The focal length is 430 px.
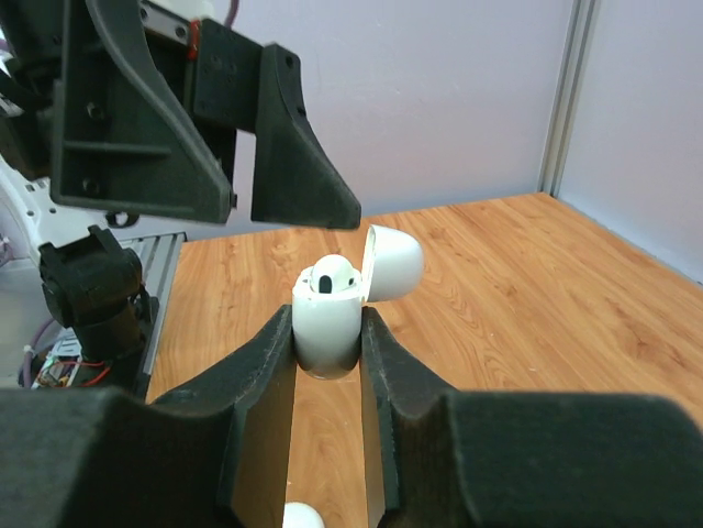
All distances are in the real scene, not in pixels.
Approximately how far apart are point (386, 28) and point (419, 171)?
0.831 ft

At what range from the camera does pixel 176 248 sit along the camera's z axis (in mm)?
732

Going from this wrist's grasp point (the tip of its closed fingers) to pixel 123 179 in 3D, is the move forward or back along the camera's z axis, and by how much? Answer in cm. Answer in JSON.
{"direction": "forward", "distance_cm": 1.8}

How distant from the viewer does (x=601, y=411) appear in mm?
33

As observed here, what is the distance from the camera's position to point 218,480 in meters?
0.060

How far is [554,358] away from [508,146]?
49.4 centimetres

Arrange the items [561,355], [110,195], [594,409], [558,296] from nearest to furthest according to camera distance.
1. [594,409]
2. [110,195]
3. [561,355]
4. [558,296]

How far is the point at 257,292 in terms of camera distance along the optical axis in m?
0.608

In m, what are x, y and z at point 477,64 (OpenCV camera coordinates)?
(0.224, -0.341, 0.737)

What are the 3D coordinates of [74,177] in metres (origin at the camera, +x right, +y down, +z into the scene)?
(-0.108, -0.033, 0.167)

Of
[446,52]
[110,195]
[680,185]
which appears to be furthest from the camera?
[446,52]

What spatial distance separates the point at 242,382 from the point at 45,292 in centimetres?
43.7

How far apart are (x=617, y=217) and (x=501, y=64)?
0.334m

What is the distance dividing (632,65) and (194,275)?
748 mm

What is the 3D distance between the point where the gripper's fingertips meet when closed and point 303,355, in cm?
2.6

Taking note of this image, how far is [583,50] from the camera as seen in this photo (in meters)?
0.740

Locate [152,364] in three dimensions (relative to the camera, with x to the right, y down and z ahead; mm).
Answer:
(-227, 120, 492)

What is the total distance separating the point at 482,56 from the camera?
28.84 inches

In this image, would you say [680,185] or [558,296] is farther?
[680,185]

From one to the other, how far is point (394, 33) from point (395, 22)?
16 mm

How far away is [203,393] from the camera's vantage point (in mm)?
75

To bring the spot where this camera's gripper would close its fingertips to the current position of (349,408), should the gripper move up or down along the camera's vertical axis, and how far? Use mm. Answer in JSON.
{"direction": "down", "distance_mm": 127}

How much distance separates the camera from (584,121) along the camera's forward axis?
2.522 feet

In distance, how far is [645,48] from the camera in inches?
24.75

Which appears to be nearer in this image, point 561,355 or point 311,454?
point 311,454

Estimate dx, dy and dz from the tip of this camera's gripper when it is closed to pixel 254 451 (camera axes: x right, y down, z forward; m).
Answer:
(-0.010, 0.014, -0.073)

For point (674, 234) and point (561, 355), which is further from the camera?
point (674, 234)
